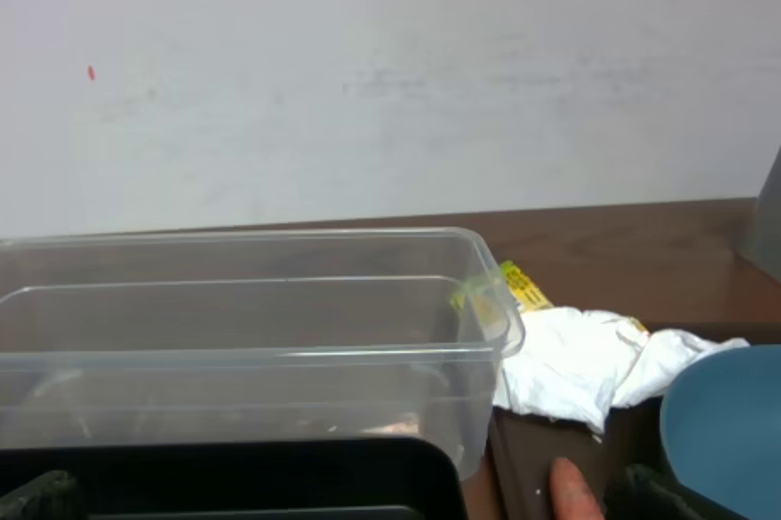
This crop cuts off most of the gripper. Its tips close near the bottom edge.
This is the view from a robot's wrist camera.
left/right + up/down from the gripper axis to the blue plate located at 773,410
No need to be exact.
Right: 10 inches, down: 5 inches.
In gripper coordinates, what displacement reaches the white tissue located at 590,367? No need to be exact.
Right: 6 inches, down: 4 inches, forward: 8 inches.
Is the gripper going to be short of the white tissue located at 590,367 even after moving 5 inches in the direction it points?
Yes.
